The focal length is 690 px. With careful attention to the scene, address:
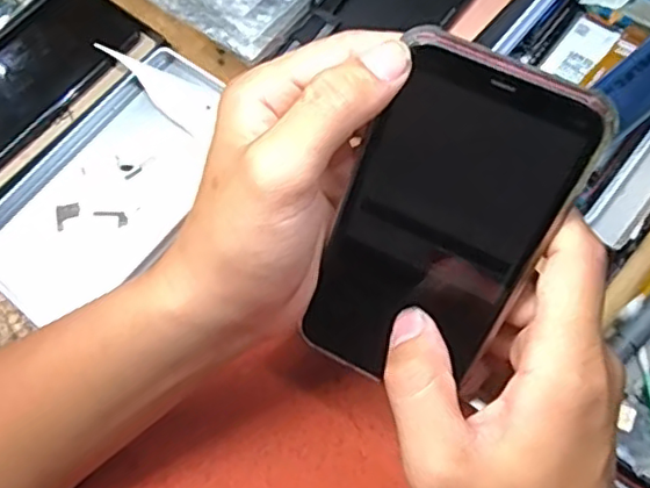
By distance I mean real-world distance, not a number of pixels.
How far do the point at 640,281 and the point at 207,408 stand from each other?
0.228 meters

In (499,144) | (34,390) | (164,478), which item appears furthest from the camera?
(164,478)

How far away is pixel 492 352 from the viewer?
0.954 feet

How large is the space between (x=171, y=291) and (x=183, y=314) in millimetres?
10

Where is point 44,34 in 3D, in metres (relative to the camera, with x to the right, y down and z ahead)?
(-0.192, -0.143, 0.449)

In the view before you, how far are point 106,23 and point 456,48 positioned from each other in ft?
1.006

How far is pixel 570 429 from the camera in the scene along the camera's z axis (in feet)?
0.802

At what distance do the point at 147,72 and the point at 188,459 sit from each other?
245mm

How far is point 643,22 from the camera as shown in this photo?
389 mm

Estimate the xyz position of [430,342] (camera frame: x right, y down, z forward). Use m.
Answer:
(0.039, 0.036, 0.263)

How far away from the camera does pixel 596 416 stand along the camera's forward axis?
0.247 m

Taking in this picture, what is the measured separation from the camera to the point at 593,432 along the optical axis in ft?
0.813

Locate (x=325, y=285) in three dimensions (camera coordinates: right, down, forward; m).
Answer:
(-0.001, 0.017, 0.297)

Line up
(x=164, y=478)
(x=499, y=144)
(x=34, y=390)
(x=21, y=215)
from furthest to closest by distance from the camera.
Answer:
(x=21, y=215), (x=164, y=478), (x=34, y=390), (x=499, y=144)

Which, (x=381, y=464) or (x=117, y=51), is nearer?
(x=381, y=464)

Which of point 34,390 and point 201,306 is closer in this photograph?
point 201,306

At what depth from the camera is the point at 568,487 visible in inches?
9.74

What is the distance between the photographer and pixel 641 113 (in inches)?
13.94

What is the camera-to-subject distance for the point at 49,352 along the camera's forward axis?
0.917 feet

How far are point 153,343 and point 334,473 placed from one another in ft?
0.422

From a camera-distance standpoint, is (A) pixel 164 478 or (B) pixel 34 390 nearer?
(B) pixel 34 390

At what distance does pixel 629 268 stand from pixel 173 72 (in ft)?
0.982

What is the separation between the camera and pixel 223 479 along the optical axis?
34.4 cm
